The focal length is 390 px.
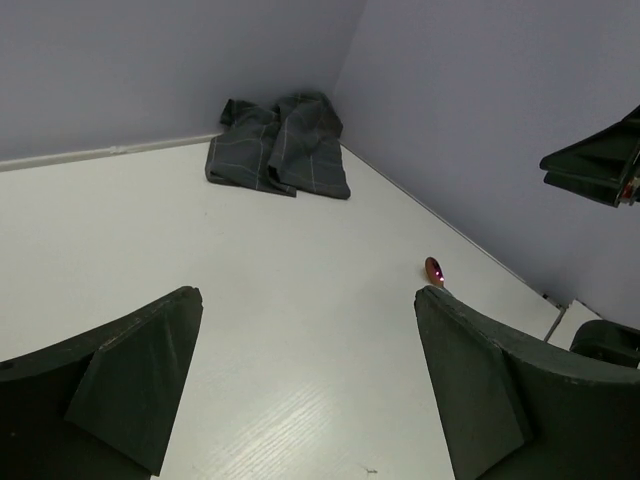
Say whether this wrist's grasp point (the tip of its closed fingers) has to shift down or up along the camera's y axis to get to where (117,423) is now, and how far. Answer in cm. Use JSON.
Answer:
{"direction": "down", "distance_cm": 2.5}

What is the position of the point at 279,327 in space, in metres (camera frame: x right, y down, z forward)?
(-0.056, 0.106, 0.506)

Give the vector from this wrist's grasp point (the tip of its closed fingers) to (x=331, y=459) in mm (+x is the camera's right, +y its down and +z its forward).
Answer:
(15, 209, 259)

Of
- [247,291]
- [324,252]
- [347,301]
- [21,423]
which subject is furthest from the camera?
[324,252]

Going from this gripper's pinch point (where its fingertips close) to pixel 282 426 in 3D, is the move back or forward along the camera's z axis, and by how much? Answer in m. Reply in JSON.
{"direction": "forward", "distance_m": 0.268}

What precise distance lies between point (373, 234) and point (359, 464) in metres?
0.409

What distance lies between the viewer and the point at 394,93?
2.957 feet

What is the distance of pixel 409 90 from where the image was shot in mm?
875

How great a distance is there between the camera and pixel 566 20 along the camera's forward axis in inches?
25.52

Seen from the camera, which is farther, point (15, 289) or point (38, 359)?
point (15, 289)

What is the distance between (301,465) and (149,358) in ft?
1.143

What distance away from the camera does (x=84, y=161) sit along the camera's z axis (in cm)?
62.5

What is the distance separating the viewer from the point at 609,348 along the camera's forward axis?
18.47 inches

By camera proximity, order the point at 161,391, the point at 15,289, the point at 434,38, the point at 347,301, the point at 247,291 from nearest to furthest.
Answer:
the point at 161,391
the point at 15,289
the point at 247,291
the point at 347,301
the point at 434,38

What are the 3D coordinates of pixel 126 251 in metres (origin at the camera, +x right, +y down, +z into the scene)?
(-0.260, 0.008, 0.515)

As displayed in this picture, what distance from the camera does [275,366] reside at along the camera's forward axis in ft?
1.527

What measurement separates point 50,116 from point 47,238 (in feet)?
0.722

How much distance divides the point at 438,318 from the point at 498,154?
2.525 feet

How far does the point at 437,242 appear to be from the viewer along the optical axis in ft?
2.560

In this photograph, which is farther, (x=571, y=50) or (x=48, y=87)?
(x=571, y=50)

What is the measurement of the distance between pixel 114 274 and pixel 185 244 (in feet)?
0.350

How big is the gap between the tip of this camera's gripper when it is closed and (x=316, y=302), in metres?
0.416

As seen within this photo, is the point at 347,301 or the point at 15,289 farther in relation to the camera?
the point at 347,301

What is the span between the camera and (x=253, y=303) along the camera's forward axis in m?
0.520

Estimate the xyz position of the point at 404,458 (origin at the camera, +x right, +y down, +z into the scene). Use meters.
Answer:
(0.091, 0.238, 0.434)

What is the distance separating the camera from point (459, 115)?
0.815 meters

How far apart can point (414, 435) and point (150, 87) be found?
26.45 inches
